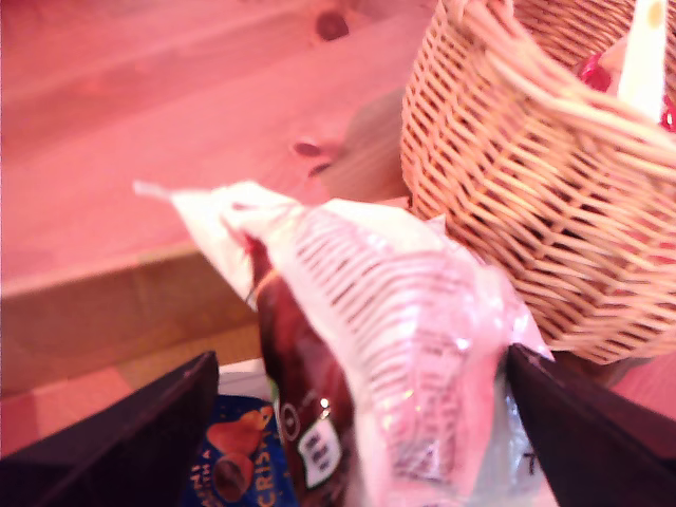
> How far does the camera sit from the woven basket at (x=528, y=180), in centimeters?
Close to 17.1 cm.
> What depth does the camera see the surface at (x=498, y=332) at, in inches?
About 4.8 in from the camera.
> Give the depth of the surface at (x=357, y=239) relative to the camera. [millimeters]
I'd estimate 122 mm.
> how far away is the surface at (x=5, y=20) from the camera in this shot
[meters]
Around 0.313 m.
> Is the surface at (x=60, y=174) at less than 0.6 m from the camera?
Yes.
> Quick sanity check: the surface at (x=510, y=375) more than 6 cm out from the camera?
Yes.
